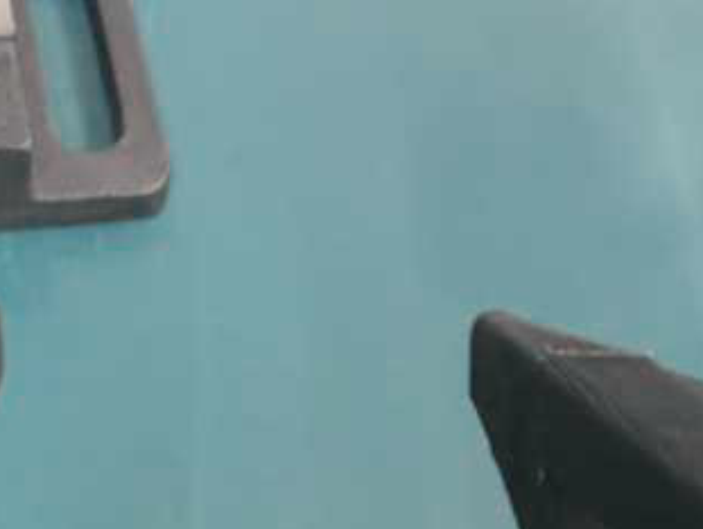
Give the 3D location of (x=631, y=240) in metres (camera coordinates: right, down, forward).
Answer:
(0.068, -0.005, 0.361)

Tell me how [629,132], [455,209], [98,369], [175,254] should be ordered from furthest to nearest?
[629,132], [455,209], [175,254], [98,369]

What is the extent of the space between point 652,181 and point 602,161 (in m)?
0.013

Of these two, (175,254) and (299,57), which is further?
(299,57)

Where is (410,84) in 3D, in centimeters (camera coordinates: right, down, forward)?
(1.5, -4.6, 37.6)

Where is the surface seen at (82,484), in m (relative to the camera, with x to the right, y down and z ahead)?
(-0.053, 0.044, 0.283)

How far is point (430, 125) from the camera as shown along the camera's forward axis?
0.369 metres

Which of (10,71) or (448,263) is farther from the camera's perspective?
(448,263)

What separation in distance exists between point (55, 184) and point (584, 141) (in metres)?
0.140

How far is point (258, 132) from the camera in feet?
1.158

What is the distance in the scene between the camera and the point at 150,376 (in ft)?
0.993

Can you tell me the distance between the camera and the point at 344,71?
0.374 metres

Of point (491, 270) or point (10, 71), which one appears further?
point (491, 270)

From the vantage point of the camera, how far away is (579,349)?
0.482 feet

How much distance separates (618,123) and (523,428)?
246 millimetres

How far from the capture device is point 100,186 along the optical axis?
0.318 metres

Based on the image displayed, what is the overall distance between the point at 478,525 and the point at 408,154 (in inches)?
3.96

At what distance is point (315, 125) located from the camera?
359 mm

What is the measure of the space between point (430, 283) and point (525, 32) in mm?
96

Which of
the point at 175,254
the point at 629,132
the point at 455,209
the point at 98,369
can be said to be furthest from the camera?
the point at 629,132

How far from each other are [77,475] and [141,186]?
7.0cm

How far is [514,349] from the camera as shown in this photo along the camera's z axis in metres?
0.154

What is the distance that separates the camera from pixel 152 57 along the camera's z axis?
36.0cm
